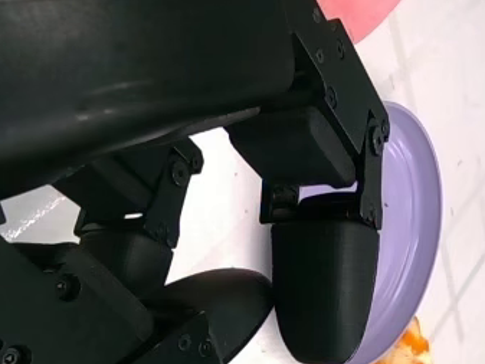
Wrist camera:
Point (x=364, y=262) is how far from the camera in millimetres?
135
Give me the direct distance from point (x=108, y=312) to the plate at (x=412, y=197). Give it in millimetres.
407
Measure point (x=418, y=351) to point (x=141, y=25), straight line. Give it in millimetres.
449
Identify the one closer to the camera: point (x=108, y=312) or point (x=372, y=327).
point (x=108, y=312)
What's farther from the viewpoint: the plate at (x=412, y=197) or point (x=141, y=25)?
plate at (x=412, y=197)
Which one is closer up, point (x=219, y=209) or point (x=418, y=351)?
point (x=219, y=209)
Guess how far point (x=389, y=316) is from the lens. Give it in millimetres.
442
